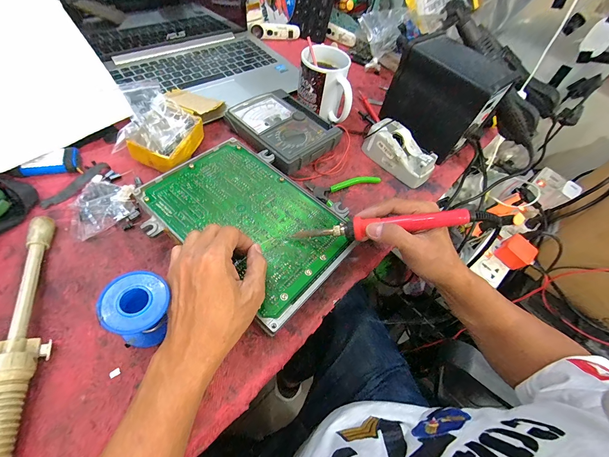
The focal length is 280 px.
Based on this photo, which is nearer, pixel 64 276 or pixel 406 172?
pixel 64 276

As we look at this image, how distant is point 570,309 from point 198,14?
1.053 meters

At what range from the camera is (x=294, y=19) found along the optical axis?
0.662 meters

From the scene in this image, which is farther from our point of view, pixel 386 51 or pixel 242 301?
pixel 386 51

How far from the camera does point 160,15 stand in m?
0.670

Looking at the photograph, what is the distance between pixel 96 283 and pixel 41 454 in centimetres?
14.1

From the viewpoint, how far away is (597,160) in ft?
2.408

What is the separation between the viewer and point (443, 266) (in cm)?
29.2

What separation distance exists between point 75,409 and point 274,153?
0.349m

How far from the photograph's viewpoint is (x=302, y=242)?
0.330 m

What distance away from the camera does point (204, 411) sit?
0.252 metres

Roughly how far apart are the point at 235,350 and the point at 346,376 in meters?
0.305

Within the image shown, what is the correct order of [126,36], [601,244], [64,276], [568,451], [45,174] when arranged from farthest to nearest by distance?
[126,36]
[601,244]
[45,174]
[64,276]
[568,451]

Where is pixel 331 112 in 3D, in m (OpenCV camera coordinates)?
(0.048, -0.205, 0.494)

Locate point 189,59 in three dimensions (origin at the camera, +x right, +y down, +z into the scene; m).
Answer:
(-0.224, -0.328, 0.542)

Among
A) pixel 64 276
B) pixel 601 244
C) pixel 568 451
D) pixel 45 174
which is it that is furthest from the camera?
pixel 601 244

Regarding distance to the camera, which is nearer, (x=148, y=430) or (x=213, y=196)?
(x=148, y=430)

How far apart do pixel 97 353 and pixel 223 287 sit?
5.86 inches

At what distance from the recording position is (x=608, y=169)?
54.0 cm

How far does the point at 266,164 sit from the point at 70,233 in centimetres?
24.6

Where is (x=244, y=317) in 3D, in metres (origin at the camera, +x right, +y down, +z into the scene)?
(-0.053, 0.078, 0.243)

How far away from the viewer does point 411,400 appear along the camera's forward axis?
497mm

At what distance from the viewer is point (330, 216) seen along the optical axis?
1.169 ft
